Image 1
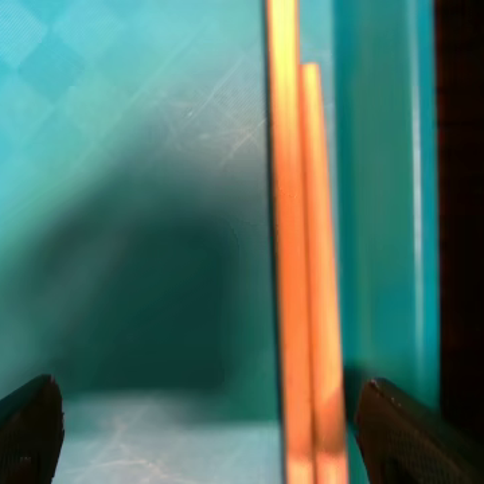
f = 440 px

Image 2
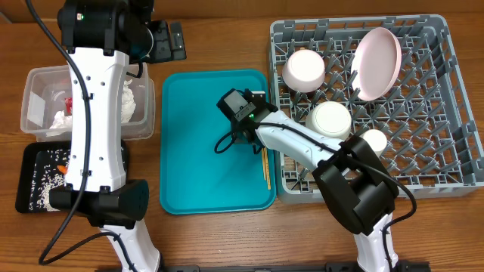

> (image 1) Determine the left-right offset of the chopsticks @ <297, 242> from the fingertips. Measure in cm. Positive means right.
2.0
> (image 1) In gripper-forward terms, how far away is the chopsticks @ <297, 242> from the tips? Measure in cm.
2.0
